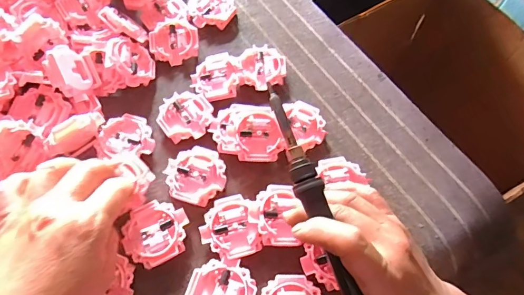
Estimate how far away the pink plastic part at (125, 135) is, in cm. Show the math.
Endpoints: (94, 145), (155, 145)
Physical span ≈ 5.9 cm
Apparent span = 155 - 94 = 61 px
Focal length ≈ 380 px
Depth = focal length · physical span / apparent span = 380 · 5.9 / 61 = 36.8 cm
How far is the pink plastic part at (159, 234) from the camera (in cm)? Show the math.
Endpoints: (154, 199), (154, 267)
Physical span ≈ 5.8 cm
Apparent span = 267 - 199 = 68 px
Depth = focal length · physical span / apparent span = 380 · 5.8 / 68 = 32.4 cm
